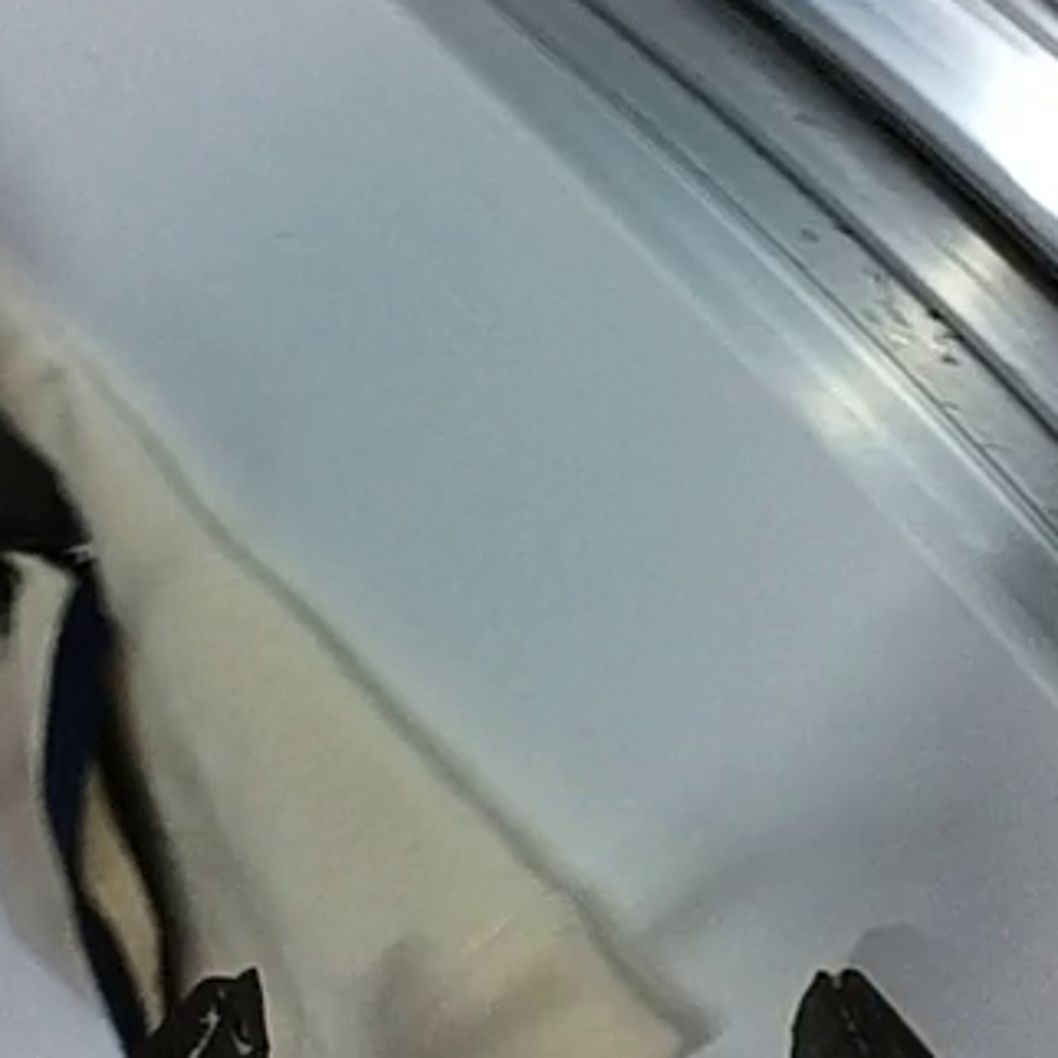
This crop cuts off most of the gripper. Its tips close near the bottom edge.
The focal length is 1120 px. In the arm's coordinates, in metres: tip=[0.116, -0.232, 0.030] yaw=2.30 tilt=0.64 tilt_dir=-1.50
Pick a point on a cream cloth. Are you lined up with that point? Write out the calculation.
Cream cloth: at (458, 1030)
Where the gripper would land if lowered vertically: (679, 904)
Error right in the image: about -0.024 m
Error up in the image: about -0.019 m
Image right, in the arm's axes = (cos(yaw), sin(yaw)) = (cos(2.30), sin(2.30)) = (-0.666, 0.746)
Image up, in the arm's axes = (-sin(yaw), cos(yaw)) = (-0.746, -0.666)
Move = error right * image right + error up * image up = -0.024 * (-0.666, 0.746) + (-0.019) * (-0.746, -0.666) = (0.030, -0.005) m
New position = tip + move = (0.116, -0.232) + (0.030, -0.005) = (0.146, -0.237) m
Distance to move = sqrt(0.030^2 + (-0.005)^2) = 0.030 m
Lined up (within 0.02 m)? 0.030 >= 0.02, so no
